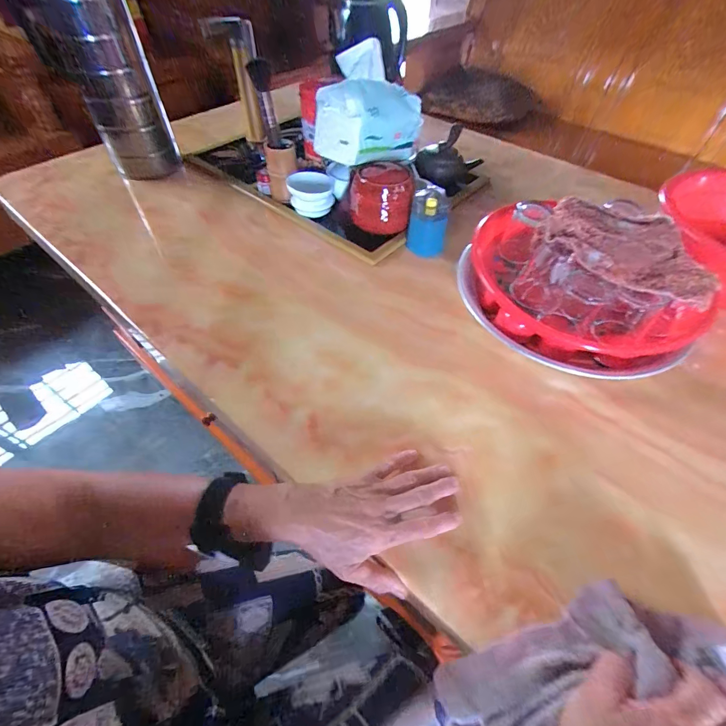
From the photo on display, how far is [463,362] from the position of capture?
469 millimetres

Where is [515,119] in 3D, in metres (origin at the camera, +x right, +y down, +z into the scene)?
(0.667, -1.065, 1.606)

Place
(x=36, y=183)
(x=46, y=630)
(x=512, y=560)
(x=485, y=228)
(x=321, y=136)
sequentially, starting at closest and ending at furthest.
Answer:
(x=46, y=630)
(x=512, y=560)
(x=485, y=228)
(x=321, y=136)
(x=36, y=183)

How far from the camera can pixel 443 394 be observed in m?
0.441

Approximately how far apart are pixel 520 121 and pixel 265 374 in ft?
5.834

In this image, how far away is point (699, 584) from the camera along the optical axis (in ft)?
1.066

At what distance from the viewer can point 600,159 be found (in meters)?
1.540

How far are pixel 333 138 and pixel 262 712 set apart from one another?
75.6 cm

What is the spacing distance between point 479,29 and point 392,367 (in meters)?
2.077

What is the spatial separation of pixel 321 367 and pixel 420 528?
0.220 m

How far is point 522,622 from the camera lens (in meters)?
0.303

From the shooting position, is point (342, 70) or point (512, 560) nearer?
point (512, 560)

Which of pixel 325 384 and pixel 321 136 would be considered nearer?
pixel 325 384

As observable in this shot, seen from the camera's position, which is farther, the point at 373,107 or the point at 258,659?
the point at 373,107

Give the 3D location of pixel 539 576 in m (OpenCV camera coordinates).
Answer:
(0.158, 0.191, 0.329)

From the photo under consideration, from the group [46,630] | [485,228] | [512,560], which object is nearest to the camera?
[46,630]

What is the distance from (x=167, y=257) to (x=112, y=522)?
0.468 m

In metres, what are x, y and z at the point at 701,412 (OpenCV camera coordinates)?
(0.390, 0.057, 0.424)

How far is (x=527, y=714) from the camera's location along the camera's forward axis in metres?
0.270

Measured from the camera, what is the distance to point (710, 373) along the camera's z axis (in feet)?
1.447

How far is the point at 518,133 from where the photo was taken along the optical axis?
1.650 m

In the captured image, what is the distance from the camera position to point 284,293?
21.72 inches

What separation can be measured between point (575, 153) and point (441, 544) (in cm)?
184.6
